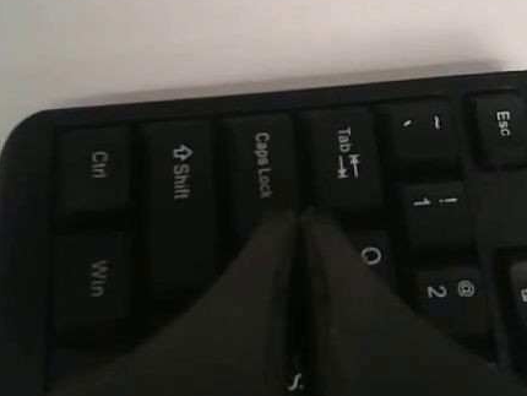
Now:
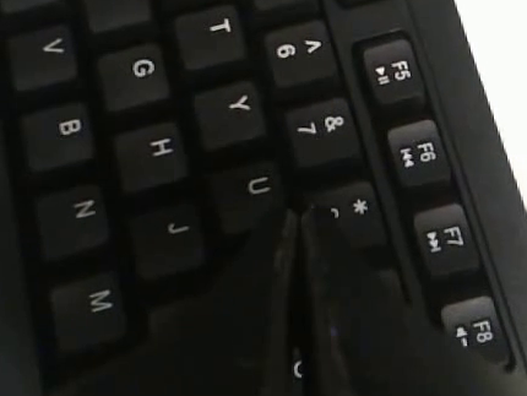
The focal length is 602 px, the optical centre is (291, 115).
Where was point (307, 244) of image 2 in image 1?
on the gripper
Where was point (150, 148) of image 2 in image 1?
out of view
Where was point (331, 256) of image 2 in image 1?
on the gripper
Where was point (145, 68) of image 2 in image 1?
out of view
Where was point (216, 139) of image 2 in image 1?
out of view
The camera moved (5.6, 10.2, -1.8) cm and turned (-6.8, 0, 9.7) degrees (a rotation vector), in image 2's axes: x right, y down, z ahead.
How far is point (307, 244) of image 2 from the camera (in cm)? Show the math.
Match in image 1: it moves with the camera, so can't triangulate
Depth by eye ≈ 9.8 cm
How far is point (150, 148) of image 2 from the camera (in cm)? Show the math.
Match in image 1: out of view, so can't triangulate
Depth by eye ≈ 13.2 cm
